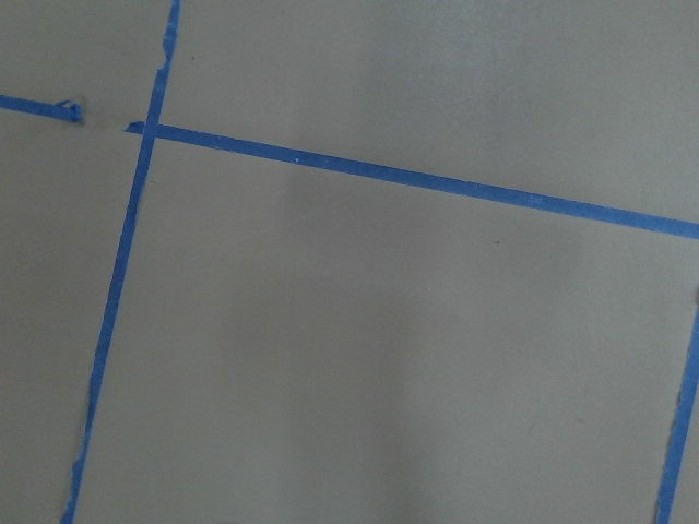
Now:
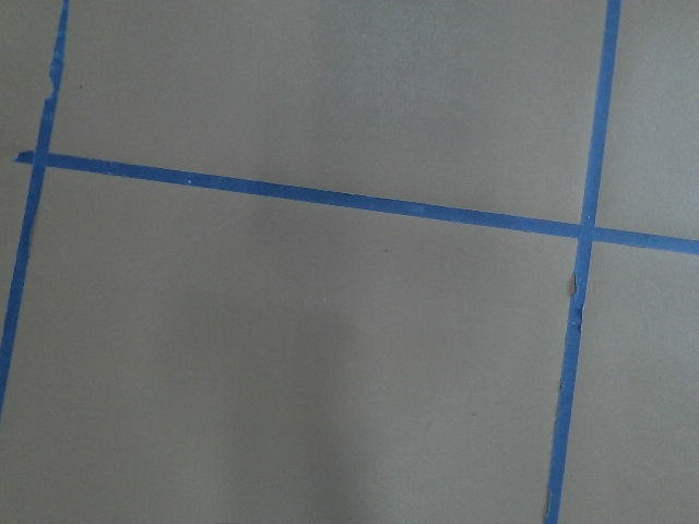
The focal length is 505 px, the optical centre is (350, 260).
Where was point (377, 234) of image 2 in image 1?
[488, 224]
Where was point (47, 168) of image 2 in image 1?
[156, 140]
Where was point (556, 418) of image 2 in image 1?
[671, 433]
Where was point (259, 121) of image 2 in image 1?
[370, 100]
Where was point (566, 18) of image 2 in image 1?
out of view
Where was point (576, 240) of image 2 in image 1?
out of view
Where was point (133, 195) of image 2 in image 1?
[239, 171]
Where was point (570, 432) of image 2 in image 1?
[685, 449]
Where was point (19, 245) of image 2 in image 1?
[126, 215]
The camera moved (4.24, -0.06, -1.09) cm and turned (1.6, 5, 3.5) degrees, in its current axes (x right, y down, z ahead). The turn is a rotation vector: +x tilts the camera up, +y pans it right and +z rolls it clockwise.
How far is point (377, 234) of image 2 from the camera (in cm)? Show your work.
Same point in image 1: (488, 224)
Lens distortion: small
Without the rotation = (488, 224) rotated by (-1.6, -5, -3.5) degrees = (439, 232)
Disparity in x = 439 - 377 = 62 px
Pixels from centre = 439 - 350 = 89 px
Depth = (focal length * move right - pixels from centre * move ahead) / disparity = (505 * 4.24 - 89 * (-1.09)) / 62 = (2141.2 - (-97.01)) / 62 = 2238.21 / 62 = 36.1 cm
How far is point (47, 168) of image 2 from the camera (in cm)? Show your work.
Same point in image 1: (156, 140)
Lens distortion: small
Without the rotation = (156, 140) rotated by (-1.6, -5, -3.5) degrees = (98, 164)
Disparity in x = 98 - 47 = 51 px
Pixels from centre = 98 - 350 = -252 px
Depth = (focal length * move right - pixels from centre * move ahead) / disparity = (505 * 4.24 - (-252) * (-1.09)) / 51 = (2141.2 - 274.68) / 51 = 1866.52 / 51 = 36.6 cm
